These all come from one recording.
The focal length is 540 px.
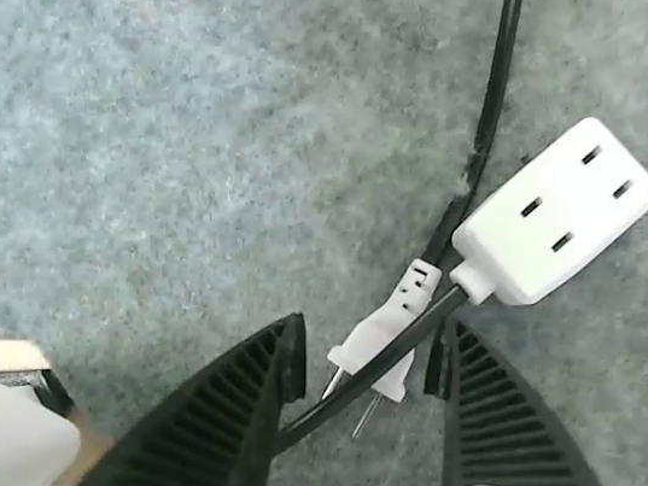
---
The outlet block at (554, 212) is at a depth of 138 mm.
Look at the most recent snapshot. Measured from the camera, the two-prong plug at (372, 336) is 154 mm away.
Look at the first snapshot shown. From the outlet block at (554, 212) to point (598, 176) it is 15 mm.
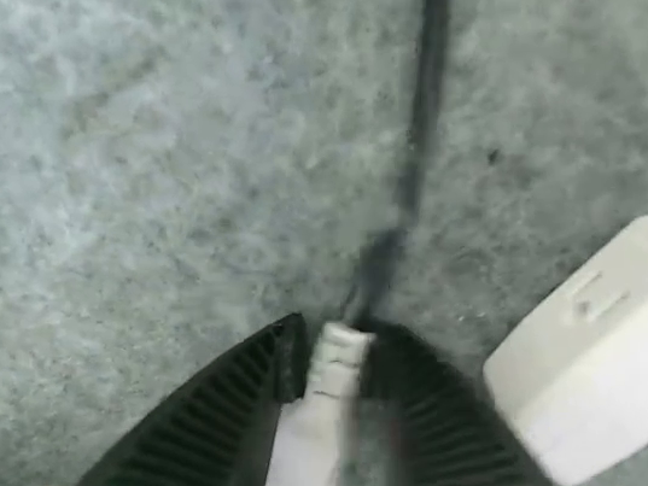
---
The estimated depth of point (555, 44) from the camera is 104 mm.
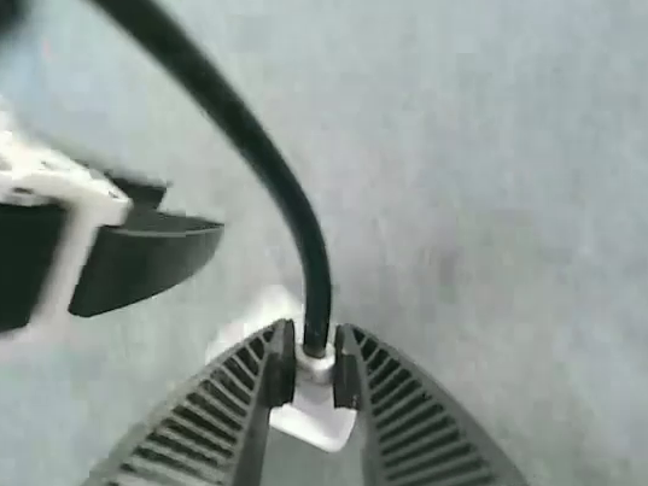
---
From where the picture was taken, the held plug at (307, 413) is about 142 mm away.
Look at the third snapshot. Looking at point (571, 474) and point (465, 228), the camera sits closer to point (571, 474).
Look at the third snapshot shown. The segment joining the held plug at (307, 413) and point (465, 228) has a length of 171 mm.
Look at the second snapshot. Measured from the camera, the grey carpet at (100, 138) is 114 mm away.
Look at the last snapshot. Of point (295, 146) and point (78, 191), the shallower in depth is point (78, 191).
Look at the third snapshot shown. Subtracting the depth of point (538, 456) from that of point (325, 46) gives 161 mm.
